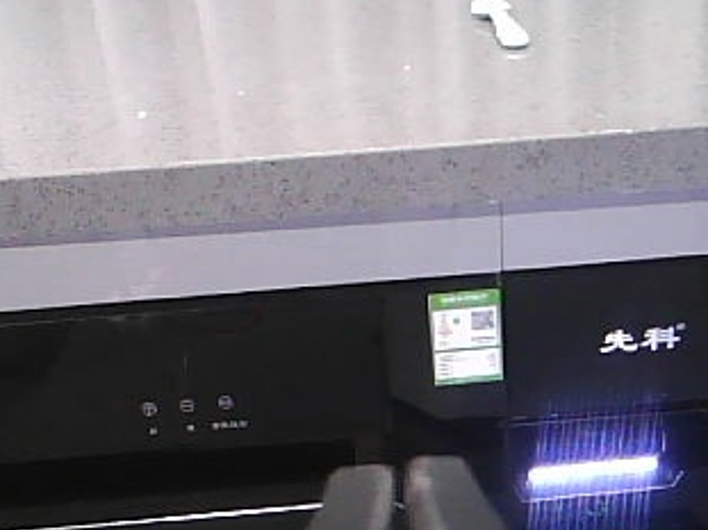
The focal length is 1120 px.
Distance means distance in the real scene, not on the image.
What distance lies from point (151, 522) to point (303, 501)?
9.7 cm

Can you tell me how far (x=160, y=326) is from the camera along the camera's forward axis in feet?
2.327

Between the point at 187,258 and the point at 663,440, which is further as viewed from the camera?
the point at 663,440

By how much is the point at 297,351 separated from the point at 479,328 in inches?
4.58

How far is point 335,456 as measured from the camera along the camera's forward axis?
75.0 centimetres

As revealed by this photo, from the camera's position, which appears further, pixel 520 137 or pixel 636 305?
pixel 636 305

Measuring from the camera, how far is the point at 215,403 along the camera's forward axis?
0.732 metres

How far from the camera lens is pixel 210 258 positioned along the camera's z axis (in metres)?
0.690

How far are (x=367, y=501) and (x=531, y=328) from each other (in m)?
0.619

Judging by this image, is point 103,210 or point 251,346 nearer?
point 103,210

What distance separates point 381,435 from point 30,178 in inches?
10.80

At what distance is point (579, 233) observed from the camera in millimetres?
687

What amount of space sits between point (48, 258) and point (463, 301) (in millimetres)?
254

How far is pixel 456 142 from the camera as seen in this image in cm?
65.5

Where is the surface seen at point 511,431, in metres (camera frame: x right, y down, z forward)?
(0.103, 0.110, 0.744)

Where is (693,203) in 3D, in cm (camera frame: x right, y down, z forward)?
(20.4, -3.7, 67.6)

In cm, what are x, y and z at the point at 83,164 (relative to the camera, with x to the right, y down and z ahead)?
(-16.0, -5.9, 67.4)

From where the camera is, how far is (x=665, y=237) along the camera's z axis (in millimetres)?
688

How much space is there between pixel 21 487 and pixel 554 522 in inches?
14.01

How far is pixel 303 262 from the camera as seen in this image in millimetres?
693

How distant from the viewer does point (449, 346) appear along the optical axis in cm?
72.0
